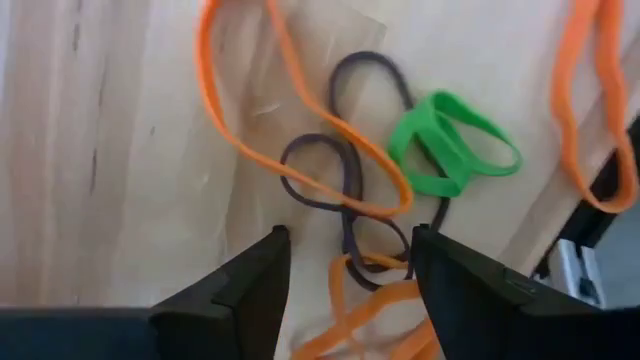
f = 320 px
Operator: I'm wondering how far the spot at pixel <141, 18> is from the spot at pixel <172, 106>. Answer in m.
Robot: 0.023
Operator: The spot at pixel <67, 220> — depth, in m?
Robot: 0.099
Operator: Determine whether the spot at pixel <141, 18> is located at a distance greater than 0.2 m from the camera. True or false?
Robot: False.
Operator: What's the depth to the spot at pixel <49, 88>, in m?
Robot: 0.086
